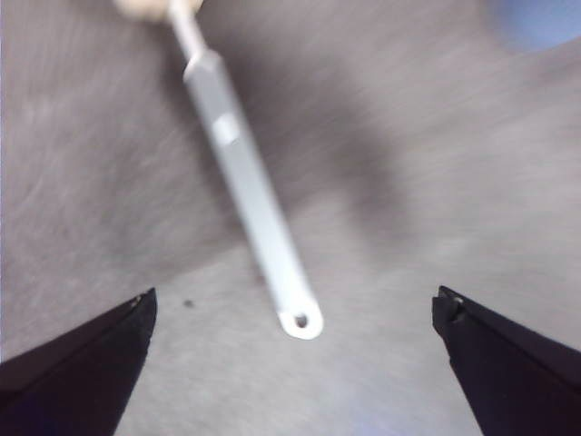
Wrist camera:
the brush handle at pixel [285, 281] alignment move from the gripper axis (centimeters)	left by 1 / down by 5
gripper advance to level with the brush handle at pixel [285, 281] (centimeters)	10
